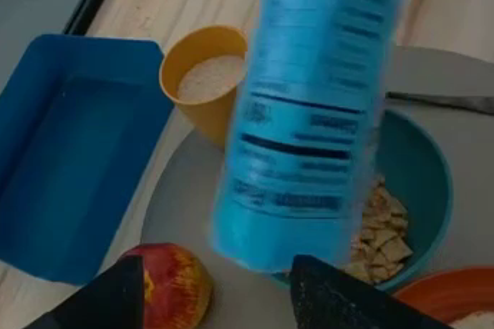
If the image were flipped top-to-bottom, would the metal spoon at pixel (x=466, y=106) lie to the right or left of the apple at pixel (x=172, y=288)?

Right

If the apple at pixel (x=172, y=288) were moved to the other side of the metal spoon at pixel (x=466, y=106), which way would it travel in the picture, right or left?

Right

